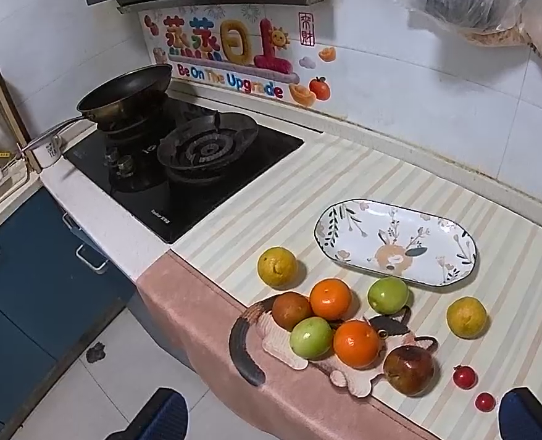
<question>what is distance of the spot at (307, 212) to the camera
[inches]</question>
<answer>28.4</answer>
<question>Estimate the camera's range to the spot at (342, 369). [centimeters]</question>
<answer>48.4</answer>
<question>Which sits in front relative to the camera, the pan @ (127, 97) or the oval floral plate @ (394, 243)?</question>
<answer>oval floral plate</answer>
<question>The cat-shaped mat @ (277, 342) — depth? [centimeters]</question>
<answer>53.4</answer>
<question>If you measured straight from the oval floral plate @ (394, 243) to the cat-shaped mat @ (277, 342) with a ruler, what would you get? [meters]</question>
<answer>0.263</answer>
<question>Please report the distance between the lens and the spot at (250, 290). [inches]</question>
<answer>24.0</answer>
